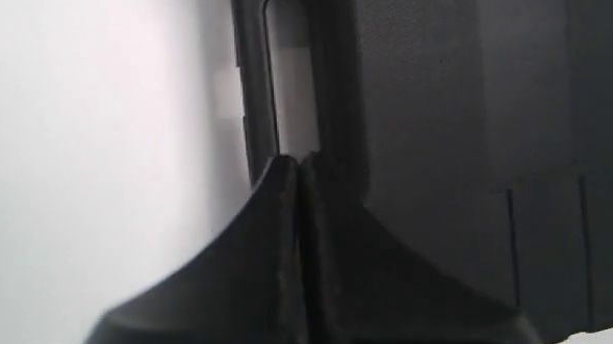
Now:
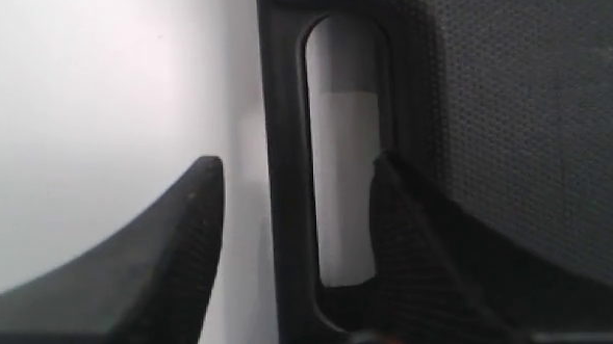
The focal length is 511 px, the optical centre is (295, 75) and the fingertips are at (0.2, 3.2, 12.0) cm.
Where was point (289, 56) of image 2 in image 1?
[256, 19]
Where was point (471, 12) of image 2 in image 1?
out of view
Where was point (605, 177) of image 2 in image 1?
[451, 77]
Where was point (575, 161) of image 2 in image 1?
[433, 69]
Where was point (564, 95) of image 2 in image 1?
[425, 28]
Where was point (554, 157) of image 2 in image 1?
[421, 67]
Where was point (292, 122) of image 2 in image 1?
[260, 72]
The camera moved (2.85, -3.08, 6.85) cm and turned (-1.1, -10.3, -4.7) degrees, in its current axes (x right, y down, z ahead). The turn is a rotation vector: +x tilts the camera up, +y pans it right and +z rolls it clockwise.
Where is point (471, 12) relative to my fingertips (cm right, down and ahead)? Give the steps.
Same point in image 1: out of view, so can't triangulate
Estimated depth ≈ 13.5 cm
Right of the camera = (x - centre x) * depth / focal length = (471 - 295) * 13.5 / 511 = 4.6 cm
Down from the camera = (y - centre y) * depth / focal length = (12 - 75) * 13.5 / 511 = -1.7 cm
From the fingertips = (right, down, depth) - fingertips = (4.6, -1.7, 13.5) - (0.2, 3.2, 12.0) = (4.4, -4.9, 1.5) cm
Would the fingertips close on that exact spot? no
